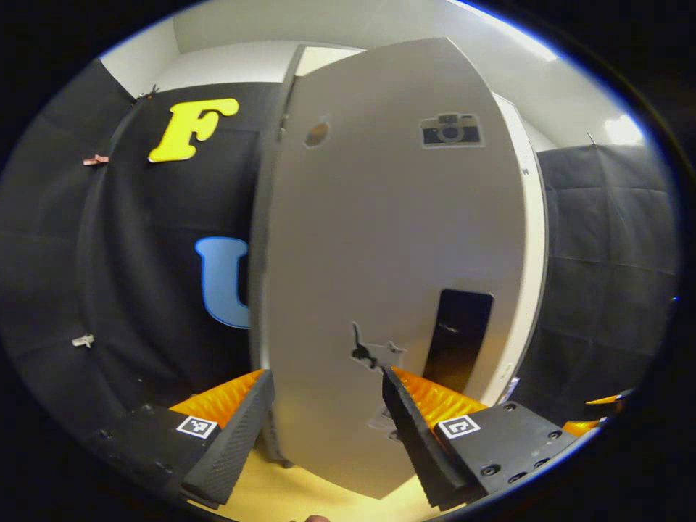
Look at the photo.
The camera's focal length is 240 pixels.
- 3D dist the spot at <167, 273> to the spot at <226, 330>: 26 cm
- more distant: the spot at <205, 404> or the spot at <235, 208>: the spot at <235, 208>
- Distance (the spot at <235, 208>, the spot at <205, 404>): 61 cm
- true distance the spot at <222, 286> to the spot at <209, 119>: 63 cm
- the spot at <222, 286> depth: 58 cm
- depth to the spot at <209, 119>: 53 cm
